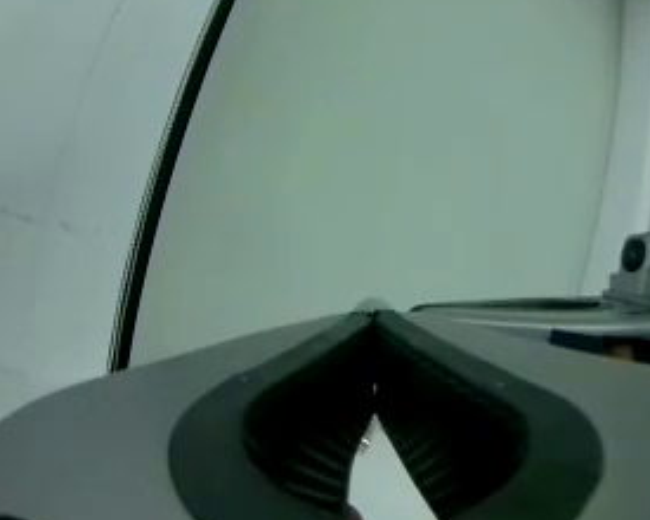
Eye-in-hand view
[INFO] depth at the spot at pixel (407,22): 595 millimetres
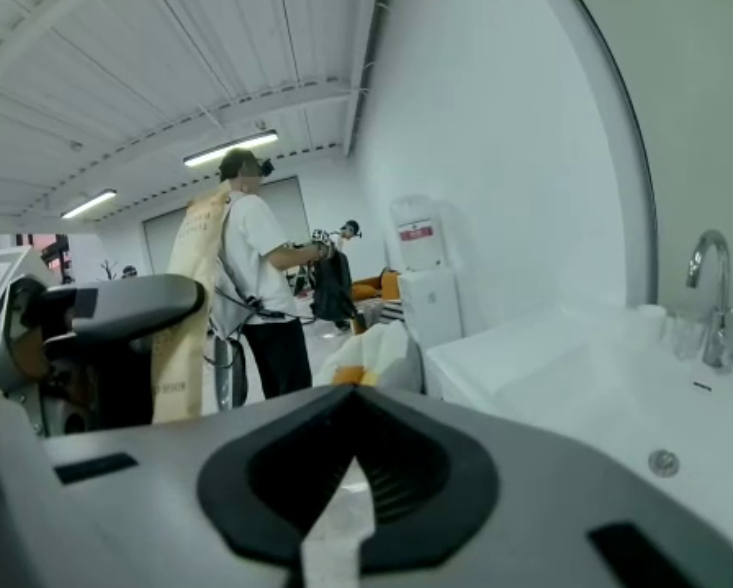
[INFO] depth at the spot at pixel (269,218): 1047 millimetres
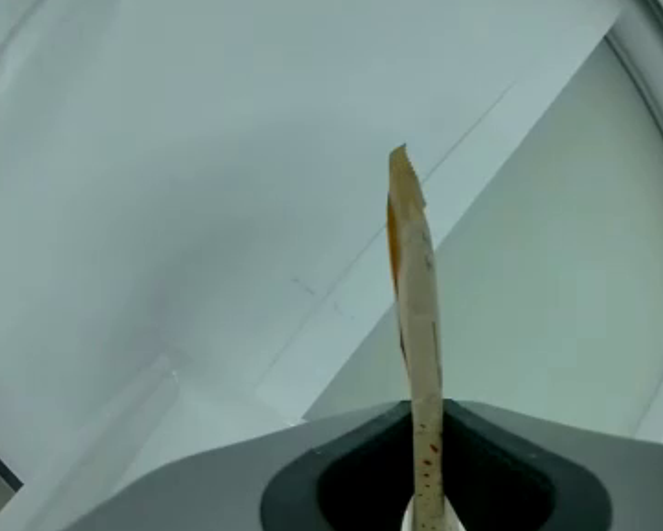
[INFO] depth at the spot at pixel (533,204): 607 millimetres
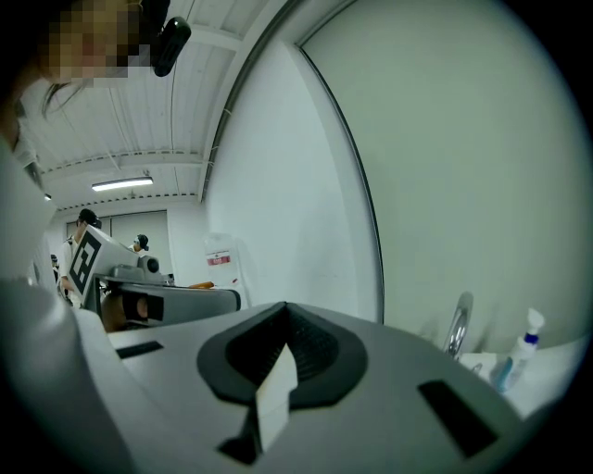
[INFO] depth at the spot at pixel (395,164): 367 millimetres
